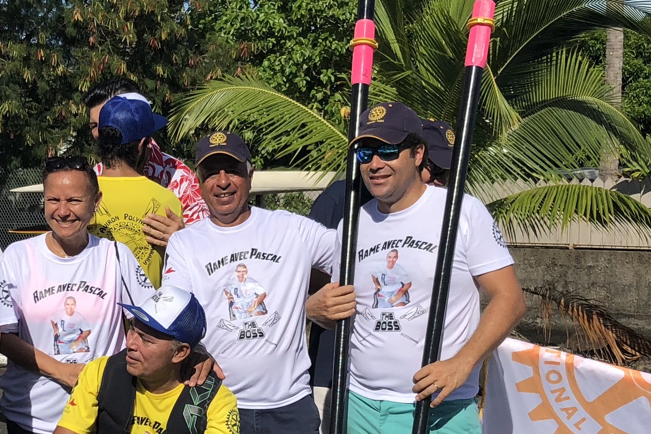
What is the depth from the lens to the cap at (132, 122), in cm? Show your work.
Opposite edges: (98, 119), (167, 119)
Actual size parallel to the image plane ≈ 23.4 cm
Apparent size = 167 − 98 = 69 px
Focal length ≈ 1460 px
Depth = focal length × actual size ÷ apparent size = 1460 × 23.4 ÷ 69 = 495.1 cm
